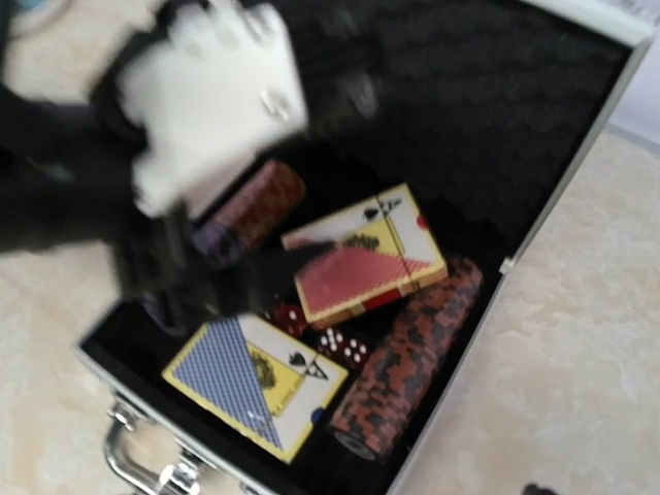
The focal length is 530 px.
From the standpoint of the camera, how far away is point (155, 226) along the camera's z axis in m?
0.189

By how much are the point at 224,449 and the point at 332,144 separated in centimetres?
22.0

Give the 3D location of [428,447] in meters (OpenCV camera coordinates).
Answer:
(0.064, 0.122, 0.308)

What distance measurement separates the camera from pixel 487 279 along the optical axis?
33.9cm

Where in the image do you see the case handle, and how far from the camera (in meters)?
(155, 464), 0.290 meters

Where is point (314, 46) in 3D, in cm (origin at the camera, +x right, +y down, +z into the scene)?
(-0.3, -5.6, 14.1)

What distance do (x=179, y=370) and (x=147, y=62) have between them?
0.192m

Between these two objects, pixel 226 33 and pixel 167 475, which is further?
pixel 167 475

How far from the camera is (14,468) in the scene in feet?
0.922

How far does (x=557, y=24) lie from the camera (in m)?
0.196

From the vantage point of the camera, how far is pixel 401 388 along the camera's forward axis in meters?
0.284

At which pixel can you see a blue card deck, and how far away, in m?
(253,382), 0.300 m

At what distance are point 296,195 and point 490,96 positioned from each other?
16.2 cm

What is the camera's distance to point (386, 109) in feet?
1.007

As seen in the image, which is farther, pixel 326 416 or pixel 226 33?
pixel 326 416

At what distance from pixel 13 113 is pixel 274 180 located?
0.729 ft

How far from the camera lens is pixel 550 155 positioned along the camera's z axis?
0.260 metres

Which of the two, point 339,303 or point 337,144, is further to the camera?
point 337,144

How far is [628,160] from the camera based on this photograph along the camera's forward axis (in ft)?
1.530
